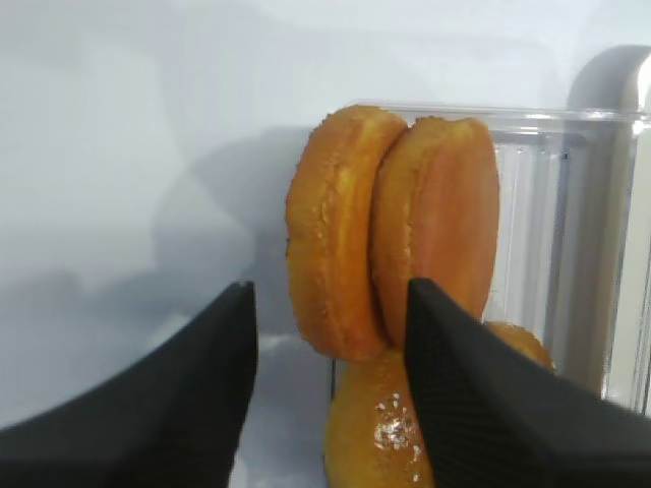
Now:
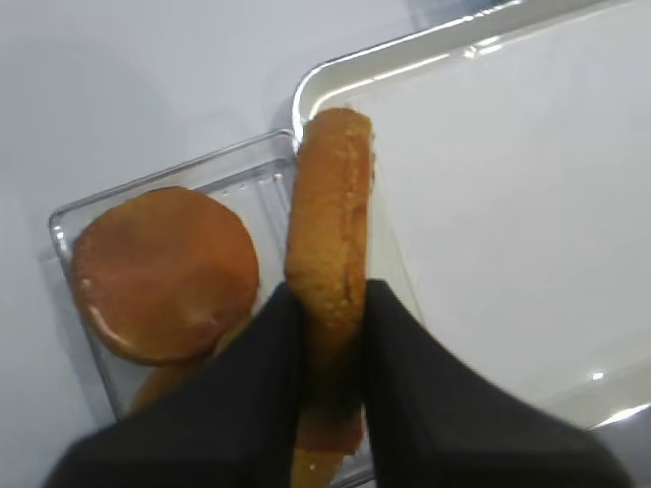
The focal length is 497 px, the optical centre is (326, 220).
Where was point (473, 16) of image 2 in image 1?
out of view
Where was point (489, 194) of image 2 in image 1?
out of view
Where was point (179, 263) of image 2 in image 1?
[472, 231]
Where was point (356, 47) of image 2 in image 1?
out of view
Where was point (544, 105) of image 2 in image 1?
out of view
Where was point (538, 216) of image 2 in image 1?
out of view
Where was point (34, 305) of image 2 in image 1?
[229, 190]
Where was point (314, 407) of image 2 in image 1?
moved
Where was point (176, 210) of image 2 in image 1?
[486, 161]
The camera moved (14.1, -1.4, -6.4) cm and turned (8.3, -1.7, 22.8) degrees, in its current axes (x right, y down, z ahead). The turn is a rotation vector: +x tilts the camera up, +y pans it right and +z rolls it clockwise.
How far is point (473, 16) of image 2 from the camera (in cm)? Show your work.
Same point in image 1: out of view, so can't triangulate
Depth by eye ≈ 30.6 cm
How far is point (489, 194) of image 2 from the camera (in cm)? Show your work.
Same point in image 1: out of view, so can't triangulate
Depth by eye ≈ 31.9 cm
